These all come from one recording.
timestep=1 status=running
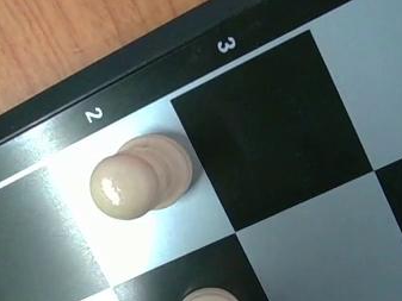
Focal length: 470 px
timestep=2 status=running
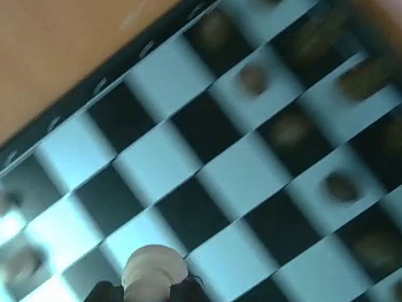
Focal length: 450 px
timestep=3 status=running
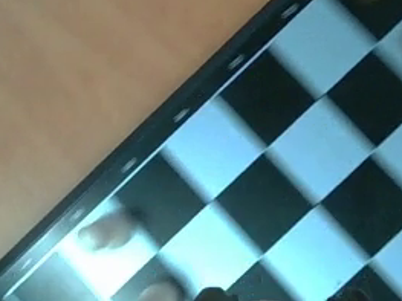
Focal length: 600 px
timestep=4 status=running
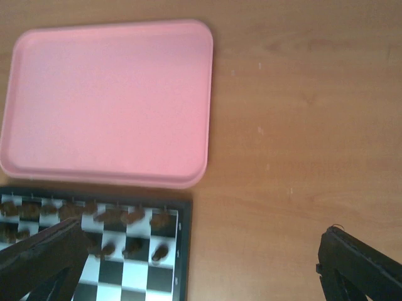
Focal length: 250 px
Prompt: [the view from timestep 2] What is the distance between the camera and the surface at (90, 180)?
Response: The camera is 0.24 m from the surface at (90, 180).

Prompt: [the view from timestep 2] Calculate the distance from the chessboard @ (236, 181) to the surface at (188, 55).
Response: Just about 0.07 m.

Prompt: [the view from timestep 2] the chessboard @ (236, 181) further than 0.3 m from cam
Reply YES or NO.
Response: NO

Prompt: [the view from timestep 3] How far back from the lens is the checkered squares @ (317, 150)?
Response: Close to 0.25 m.

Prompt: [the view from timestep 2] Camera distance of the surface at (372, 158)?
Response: About 0.23 m.

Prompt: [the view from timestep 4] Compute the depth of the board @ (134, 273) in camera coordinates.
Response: Around 0.30 m.

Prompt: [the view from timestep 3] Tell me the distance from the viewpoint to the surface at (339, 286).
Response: 0.25 m, roughly.

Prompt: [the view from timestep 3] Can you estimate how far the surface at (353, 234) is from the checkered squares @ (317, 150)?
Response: Roughly 0.04 m in a straight line.

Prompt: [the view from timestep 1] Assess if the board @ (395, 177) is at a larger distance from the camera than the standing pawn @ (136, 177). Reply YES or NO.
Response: YES

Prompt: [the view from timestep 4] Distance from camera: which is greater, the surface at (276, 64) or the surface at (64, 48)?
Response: The surface at (64, 48) is farther.

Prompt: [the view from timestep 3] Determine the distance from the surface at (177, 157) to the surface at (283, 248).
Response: It's about 0.06 m.

